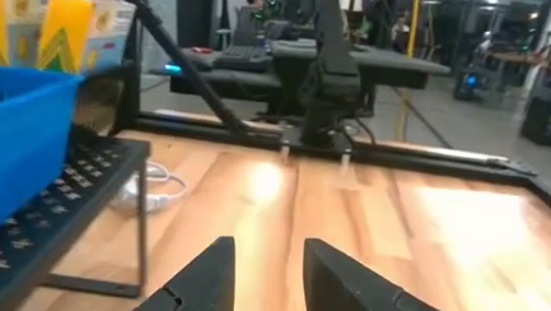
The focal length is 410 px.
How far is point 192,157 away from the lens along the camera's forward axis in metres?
0.669

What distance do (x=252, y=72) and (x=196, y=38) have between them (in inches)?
195.38

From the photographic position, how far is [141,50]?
2.478 feet

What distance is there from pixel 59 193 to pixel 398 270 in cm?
34.8

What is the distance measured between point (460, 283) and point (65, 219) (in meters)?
0.391

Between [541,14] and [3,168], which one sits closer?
[3,168]

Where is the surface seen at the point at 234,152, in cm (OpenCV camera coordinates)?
(-7.3, -0.5, 71.7)

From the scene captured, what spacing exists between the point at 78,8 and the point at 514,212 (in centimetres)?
63.8

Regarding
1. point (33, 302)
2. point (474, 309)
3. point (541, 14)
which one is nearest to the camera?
point (33, 302)

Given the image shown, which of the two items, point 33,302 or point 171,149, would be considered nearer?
point 33,302

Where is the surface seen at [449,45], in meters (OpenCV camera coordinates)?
(1.981, -1.252, 5.012)

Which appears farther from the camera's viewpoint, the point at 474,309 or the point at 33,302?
the point at 474,309

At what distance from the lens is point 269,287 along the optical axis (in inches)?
14.85

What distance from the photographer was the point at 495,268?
46.8 cm

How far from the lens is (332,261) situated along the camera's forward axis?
0.088 meters

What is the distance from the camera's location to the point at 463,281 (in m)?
0.434

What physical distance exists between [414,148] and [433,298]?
0.466 m

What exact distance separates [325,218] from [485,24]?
5161mm

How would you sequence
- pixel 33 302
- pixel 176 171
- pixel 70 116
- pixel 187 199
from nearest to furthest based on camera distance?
pixel 70 116
pixel 33 302
pixel 187 199
pixel 176 171

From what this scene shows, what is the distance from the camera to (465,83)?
506.2cm

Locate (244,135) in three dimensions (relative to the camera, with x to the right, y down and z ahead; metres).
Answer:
(-0.058, -0.035, 0.757)

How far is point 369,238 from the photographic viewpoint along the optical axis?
19.30 inches

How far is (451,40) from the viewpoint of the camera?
499.9 cm
